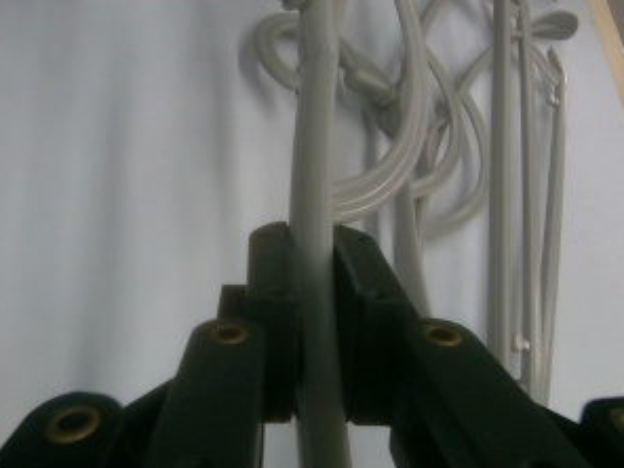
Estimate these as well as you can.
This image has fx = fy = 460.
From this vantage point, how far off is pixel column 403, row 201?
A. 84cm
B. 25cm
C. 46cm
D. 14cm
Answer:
B
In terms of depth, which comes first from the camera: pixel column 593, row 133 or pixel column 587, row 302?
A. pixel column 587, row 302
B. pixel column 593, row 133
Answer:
A
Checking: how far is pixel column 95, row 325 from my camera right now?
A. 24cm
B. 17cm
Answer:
B
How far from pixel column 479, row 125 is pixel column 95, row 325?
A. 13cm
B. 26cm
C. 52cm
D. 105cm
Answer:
B
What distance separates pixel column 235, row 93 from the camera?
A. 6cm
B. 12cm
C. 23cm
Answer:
C
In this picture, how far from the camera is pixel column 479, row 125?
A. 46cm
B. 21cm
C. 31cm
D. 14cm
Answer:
C
